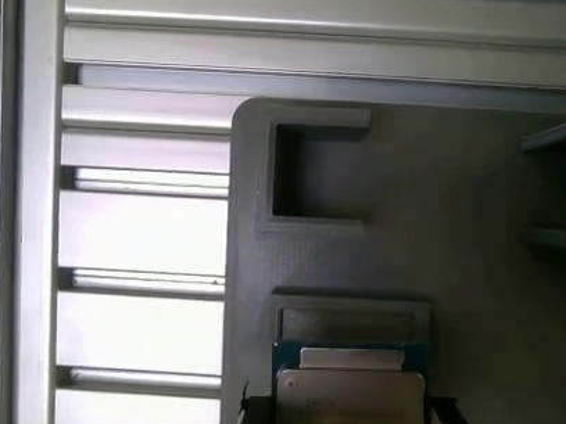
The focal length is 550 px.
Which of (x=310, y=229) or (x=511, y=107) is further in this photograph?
(x=511, y=107)

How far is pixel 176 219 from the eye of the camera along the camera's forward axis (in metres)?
0.214

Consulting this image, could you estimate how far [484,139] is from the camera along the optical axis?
0.200 metres

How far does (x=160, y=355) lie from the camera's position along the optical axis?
21.6 cm

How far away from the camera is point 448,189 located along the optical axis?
0.201 meters

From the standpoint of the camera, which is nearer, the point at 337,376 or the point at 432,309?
the point at 337,376

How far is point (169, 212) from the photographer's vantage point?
0.215 metres

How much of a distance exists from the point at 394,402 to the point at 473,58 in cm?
13.1

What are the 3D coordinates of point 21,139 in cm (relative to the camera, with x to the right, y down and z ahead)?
(-10.1, -2.8, 21.7)

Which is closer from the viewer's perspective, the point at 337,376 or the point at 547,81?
the point at 337,376

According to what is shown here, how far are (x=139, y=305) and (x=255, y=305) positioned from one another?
0.048m

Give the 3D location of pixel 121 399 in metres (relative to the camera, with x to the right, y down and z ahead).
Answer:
(-0.065, 0.075, 0.217)

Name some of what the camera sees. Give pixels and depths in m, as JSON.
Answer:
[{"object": "grey fixture plate", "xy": [486, 270], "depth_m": 0.201}]

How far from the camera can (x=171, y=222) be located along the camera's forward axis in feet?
0.704

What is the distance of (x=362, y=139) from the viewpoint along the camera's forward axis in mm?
201

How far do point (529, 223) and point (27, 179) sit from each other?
0.192 meters

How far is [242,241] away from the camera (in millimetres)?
205

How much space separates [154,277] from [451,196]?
118mm
